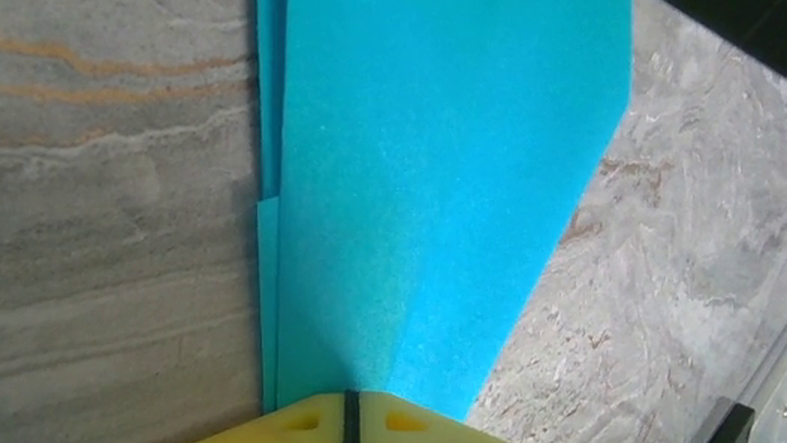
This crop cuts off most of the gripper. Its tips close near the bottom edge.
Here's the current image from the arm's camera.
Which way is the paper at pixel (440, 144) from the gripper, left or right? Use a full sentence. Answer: Compared with the jaws, the paper at pixel (440, 144) is off to the right.
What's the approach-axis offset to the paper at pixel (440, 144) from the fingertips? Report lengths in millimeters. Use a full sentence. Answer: The fingertips would draw level with the paper at pixel (440, 144) after a forward move of 19 mm.
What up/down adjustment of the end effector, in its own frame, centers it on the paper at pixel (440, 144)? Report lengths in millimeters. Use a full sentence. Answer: Seen from the wrist camera, the paper at pixel (440, 144) sits off the gripper axis vertically, at 40 mm up.
